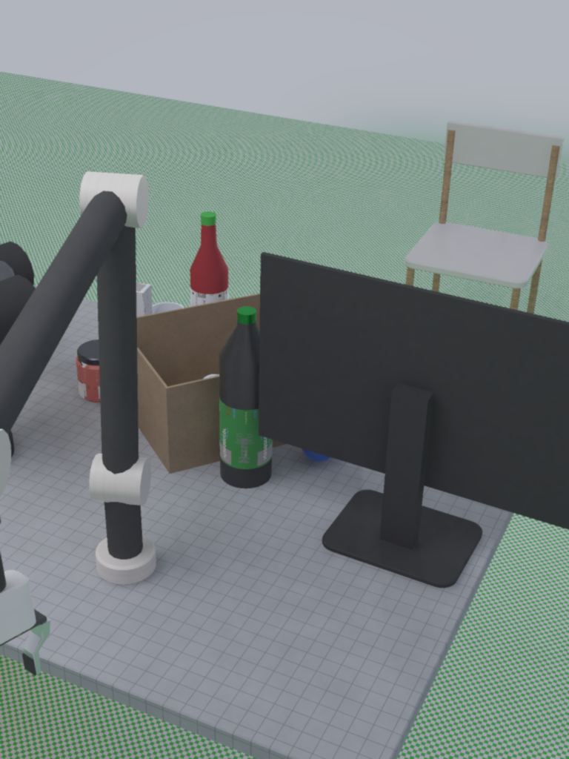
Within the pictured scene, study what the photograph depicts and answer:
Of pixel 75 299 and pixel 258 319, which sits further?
pixel 258 319

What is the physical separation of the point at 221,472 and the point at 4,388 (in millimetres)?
780

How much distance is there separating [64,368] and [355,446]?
0.74 m

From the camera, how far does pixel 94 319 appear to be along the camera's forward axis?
231.0 centimetres

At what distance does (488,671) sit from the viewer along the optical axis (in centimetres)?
271.7

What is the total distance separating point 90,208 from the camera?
4.332 feet

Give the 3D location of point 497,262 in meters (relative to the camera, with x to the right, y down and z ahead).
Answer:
(0.751, -0.411, 3.777)

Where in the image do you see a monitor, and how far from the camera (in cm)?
(415, 408), 153.0 cm

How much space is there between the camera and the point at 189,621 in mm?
1519

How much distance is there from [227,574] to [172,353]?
1.816 ft

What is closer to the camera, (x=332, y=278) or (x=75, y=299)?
(x=75, y=299)

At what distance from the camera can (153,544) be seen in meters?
1.61

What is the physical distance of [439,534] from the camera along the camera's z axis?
168.5cm

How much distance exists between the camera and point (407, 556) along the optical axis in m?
1.64

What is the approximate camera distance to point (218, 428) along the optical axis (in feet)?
5.99

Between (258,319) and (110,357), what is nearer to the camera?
(110,357)

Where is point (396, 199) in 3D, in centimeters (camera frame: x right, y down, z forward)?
(57.9, -93.3, 556.6)

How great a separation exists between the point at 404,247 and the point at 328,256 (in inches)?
15.05
